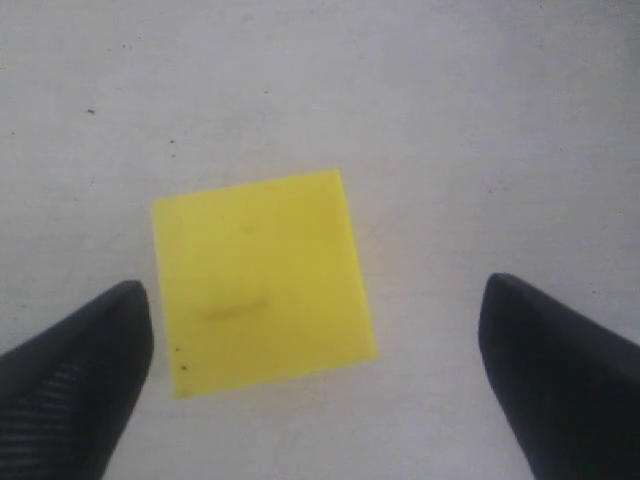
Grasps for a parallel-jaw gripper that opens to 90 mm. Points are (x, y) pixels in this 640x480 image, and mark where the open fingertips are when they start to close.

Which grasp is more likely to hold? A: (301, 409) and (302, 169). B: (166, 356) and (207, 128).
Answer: A

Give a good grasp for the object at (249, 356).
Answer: [[152, 309], [379, 266]]

